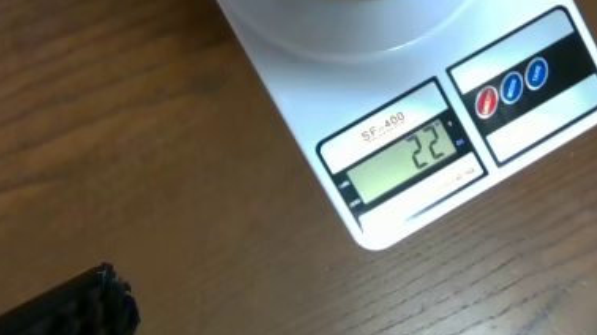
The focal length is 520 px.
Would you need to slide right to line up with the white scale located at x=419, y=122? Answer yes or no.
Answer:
yes
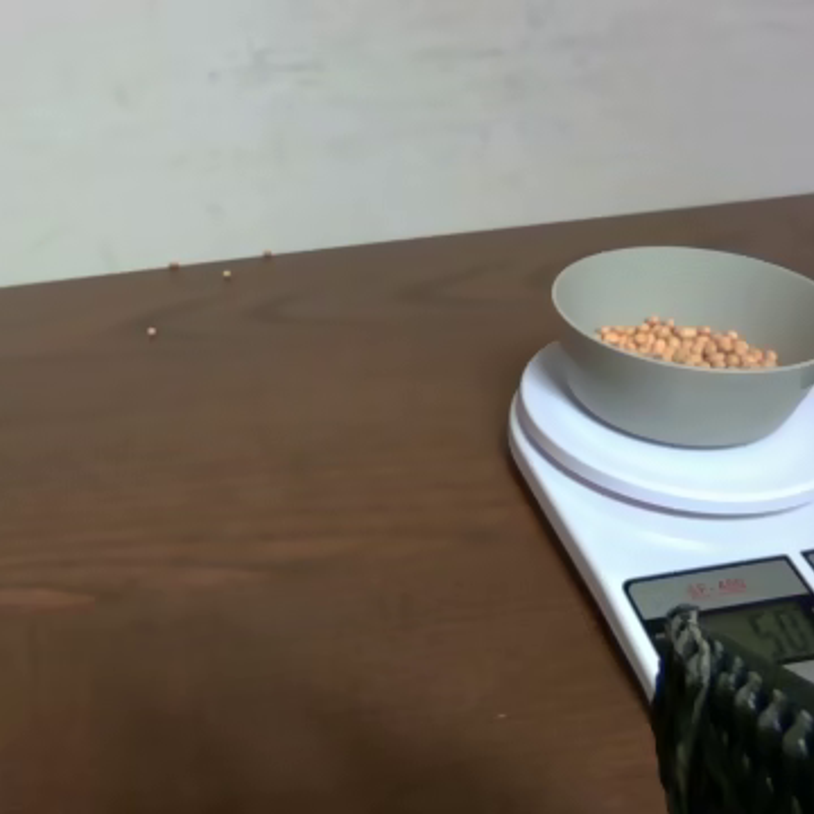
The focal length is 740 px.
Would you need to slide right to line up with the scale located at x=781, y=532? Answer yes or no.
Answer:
yes
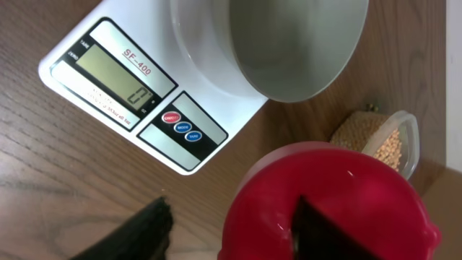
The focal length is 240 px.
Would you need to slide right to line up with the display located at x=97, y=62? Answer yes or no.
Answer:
no
